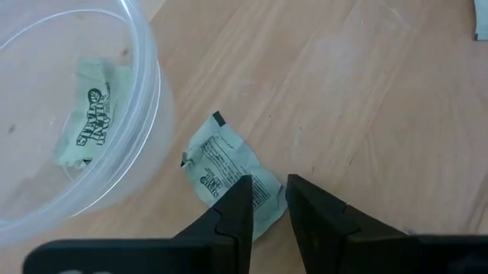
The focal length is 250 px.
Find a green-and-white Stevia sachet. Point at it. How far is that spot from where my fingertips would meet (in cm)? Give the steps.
Where the fingertips would meet: at (268, 182), depth ≈ 11.0 cm
Green-and-white Stevia sachet: at (228, 164), depth ≈ 11.1 cm
Forward = object depth − fingertip depth = 11.1 − 11.0 = 0.1 cm
Right of the fingertips ≈ -1.8 cm
Down from the fingertips ≈ -0.8 cm
Distance = √(forward² + right² + down²) = √(0.1² + (-1.8)² + (-0.8)²) = 2.0 cm
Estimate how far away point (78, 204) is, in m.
0.112
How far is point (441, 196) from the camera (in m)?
0.096
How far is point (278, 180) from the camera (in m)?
0.107
